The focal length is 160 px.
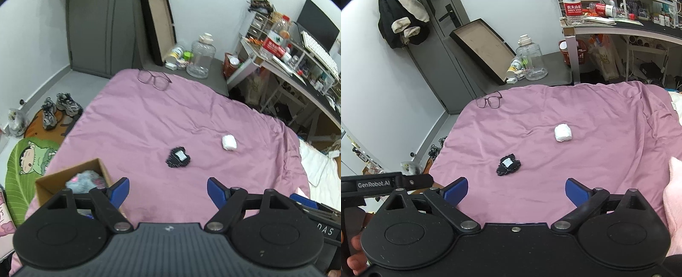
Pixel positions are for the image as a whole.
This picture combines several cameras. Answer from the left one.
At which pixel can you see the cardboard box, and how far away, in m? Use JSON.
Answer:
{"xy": [70, 181], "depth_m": 0.246}

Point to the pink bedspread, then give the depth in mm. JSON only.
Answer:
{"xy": [138, 119], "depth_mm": 471}

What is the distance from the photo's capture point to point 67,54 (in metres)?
1.146

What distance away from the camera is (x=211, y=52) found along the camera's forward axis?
64.5 cm

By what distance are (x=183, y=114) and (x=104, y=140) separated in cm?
25.8

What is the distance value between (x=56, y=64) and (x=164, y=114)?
1329mm

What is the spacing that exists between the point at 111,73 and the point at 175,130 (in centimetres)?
112.6

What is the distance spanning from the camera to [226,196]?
0.099m

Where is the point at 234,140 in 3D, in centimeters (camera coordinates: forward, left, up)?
(46.6, -20.3, 0.6)

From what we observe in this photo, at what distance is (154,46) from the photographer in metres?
0.674

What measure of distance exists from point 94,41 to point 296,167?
1.599 metres

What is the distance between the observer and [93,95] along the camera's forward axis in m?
1.157

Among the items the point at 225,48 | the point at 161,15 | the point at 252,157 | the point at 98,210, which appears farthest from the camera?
the point at 225,48

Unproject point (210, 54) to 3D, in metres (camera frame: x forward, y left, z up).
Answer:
(0.654, -0.198, 0.415)

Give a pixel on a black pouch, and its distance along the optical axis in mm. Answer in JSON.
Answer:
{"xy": [178, 160], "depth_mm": 410}

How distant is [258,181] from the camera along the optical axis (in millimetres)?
418

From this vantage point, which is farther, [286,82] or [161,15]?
[286,82]

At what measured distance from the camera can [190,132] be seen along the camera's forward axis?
480mm

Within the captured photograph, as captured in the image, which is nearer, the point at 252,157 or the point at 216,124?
the point at 252,157

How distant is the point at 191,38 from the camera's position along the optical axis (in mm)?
900
